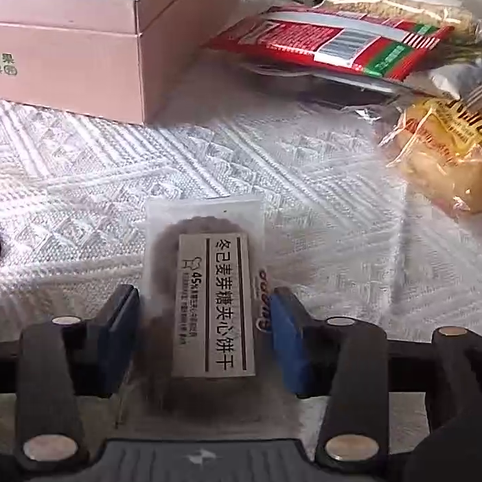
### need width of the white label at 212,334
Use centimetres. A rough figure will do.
Approx. 2 cm

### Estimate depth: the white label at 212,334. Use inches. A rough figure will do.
Approx. 5 in

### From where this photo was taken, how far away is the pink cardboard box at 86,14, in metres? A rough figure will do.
Approx. 0.23 m

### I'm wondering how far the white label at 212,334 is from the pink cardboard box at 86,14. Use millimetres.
Approx. 161 mm

